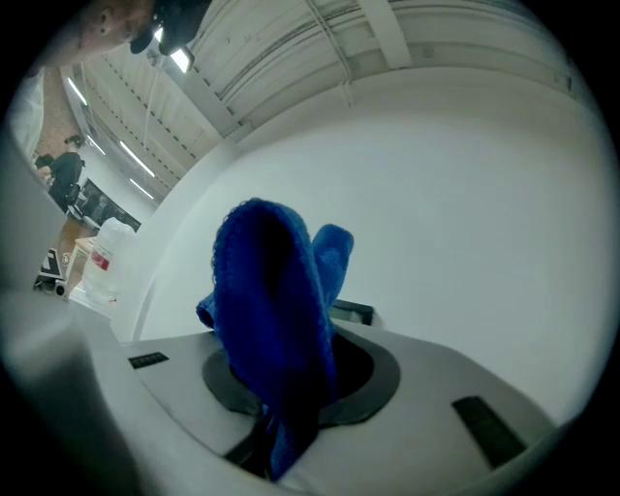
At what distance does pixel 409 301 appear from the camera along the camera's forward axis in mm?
107
